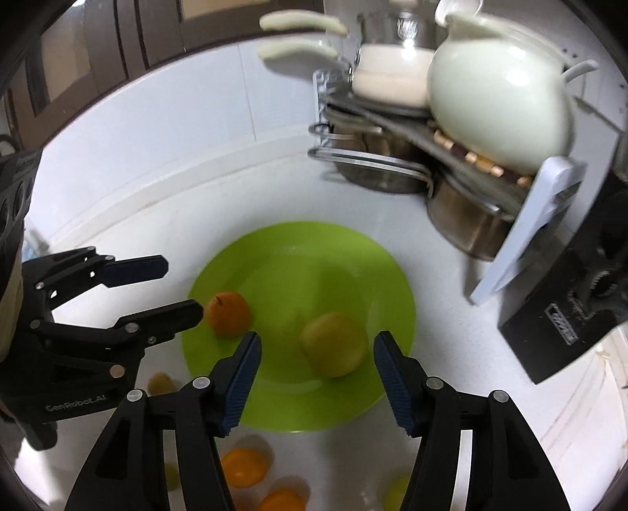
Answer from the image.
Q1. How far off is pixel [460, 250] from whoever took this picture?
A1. The camera sees pixel [460, 250] at a depth of 26.4 cm.

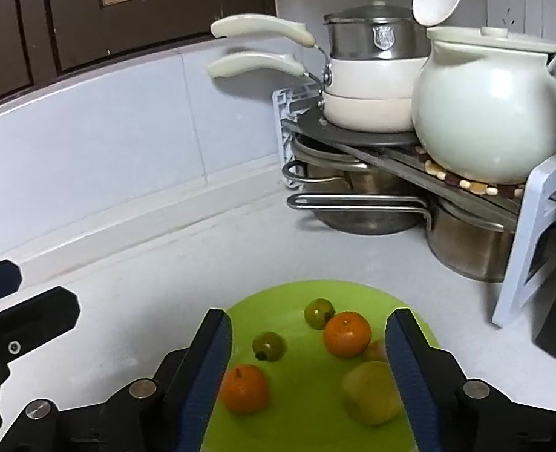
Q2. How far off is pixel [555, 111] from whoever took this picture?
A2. The camera sees pixel [555, 111] at a depth of 22.5 cm.

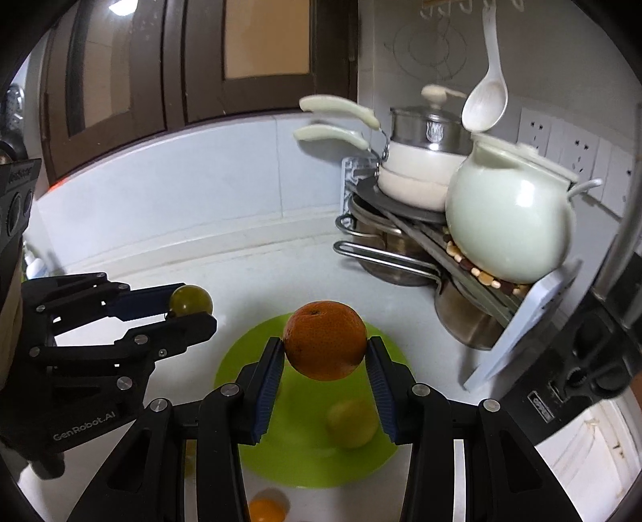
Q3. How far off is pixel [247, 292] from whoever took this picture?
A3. The camera sees pixel [247, 292] at a depth of 38.8 cm.

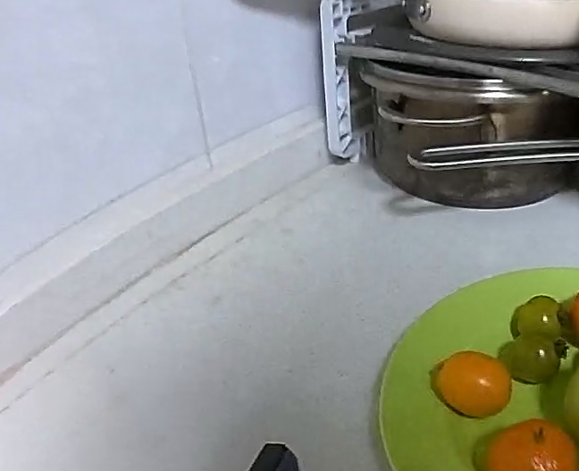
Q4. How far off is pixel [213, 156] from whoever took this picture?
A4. The camera sees pixel [213, 156] at a depth of 46.6 cm.

